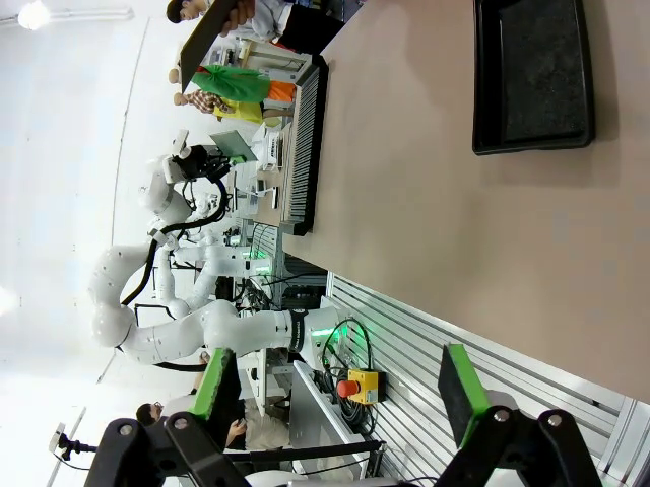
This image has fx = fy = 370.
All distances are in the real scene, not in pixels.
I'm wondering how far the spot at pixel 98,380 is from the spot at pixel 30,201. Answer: roughly 289.1 cm
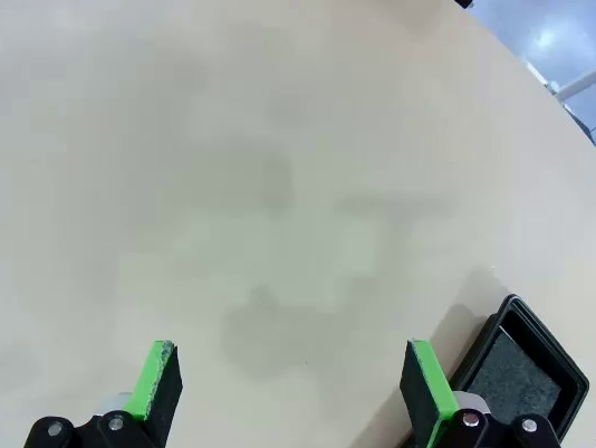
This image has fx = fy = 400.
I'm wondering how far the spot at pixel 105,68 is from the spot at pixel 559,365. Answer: roughly 41.6 cm
